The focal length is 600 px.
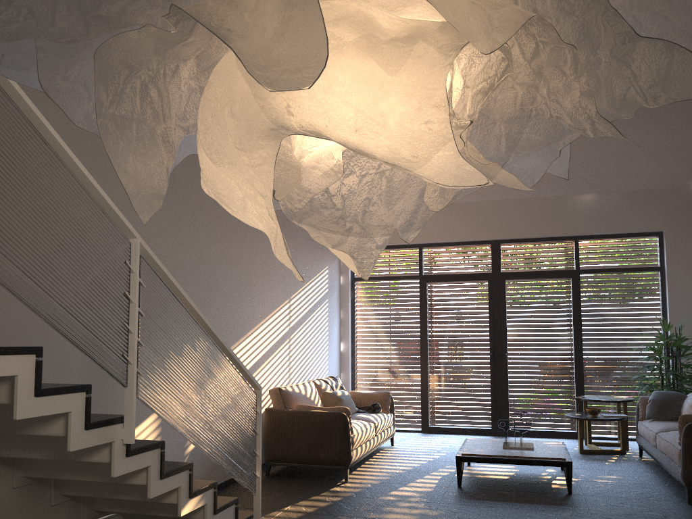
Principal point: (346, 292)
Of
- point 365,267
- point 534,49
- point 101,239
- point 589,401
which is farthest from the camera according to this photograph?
point 589,401

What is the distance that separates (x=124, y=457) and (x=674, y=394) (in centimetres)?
615

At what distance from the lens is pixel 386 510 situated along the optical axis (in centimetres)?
490

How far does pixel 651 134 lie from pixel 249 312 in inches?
175

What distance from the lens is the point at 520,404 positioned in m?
8.81

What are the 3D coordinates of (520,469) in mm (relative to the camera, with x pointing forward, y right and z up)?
(6473, 1883, -1914)

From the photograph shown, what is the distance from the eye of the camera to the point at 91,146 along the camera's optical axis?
405cm

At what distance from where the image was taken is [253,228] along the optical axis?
6475 millimetres

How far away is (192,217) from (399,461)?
3.65m

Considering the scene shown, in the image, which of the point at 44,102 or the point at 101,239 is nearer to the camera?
the point at 101,239

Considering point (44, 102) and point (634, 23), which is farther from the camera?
point (44, 102)

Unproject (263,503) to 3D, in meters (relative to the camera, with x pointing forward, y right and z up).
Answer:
(5.12, -0.71, -1.81)

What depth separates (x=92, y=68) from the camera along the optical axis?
82 cm

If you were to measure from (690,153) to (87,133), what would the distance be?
6.07 m

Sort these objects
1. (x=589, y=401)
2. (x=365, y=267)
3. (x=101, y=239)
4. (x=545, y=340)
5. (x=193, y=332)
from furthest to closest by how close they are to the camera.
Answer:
1. (x=545, y=340)
2. (x=589, y=401)
3. (x=193, y=332)
4. (x=101, y=239)
5. (x=365, y=267)

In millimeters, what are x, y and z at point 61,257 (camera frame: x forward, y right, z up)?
(2468, -1172, 143)

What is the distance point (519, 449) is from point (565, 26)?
18.7ft

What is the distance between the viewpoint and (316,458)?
19.5ft

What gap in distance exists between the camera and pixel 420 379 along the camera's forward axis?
918 cm

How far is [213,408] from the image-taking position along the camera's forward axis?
143 inches

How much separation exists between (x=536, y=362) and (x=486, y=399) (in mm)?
904

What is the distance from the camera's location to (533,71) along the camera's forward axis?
2.77ft

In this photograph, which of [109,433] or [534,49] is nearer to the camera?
[534,49]
